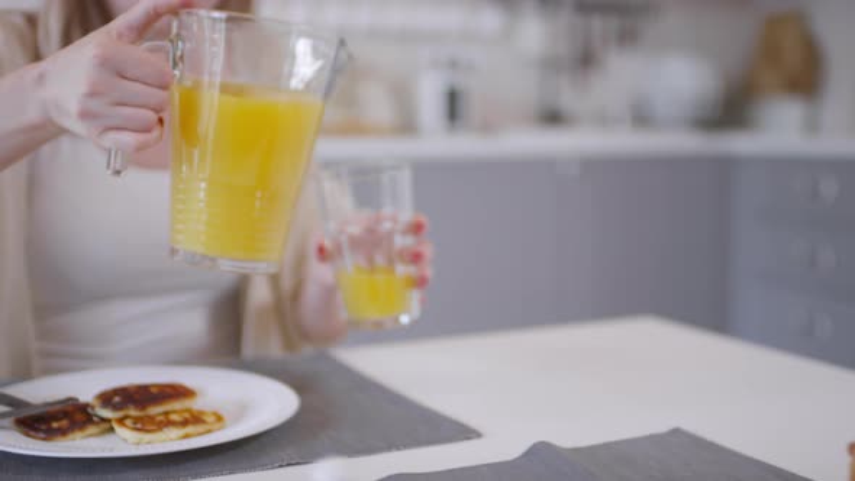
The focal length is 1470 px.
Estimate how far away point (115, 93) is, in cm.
118.2
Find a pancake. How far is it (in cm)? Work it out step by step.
Pixel: (168, 426)
Edge pixels: (116, 431), (225, 420)
Span in pixels = sqrt((225 - 116)^2 + (431 - 420)^2) = 110 px
Physical span ≈ 8.9 cm
Depth = focal length * physical span / span in pixels = 1470 * 8.9 / 110 = 118.9 cm
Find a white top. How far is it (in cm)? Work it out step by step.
Pixel: (115, 268)
Edge pixels: (36, 155), (181, 358)
Span in pixels = sqrt((181 - 36)^2 + (358 - 155)^2) = 249 px
Physical span ≈ 27.9 cm
Depth = focal length * physical span / span in pixels = 1470 * 27.9 / 249 = 164.7 cm
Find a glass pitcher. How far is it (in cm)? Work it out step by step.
Pixel: (241, 132)
Edge pixels: (220, 268), (258, 19)
Span in pixels = sqrt((258 - 220)^2 + (268 - 19)^2) = 252 px
Physical span ≈ 21.0 cm
Depth = focal length * physical span / span in pixels = 1470 * 21.0 / 252 = 122.5 cm
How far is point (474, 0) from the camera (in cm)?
336.0
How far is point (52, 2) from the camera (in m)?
1.571
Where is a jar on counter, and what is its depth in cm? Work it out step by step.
Pixel: (444, 94)
Edge pixels: (439, 132), (448, 52)
Span in pixels = sqrt((448 - 439)^2 + (132 - 52)^2) = 81 px
Physical span ≈ 17.3 cm
Depth = focal length * physical span / span in pixels = 1470 * 17.3 / 81 = 314.0 cm
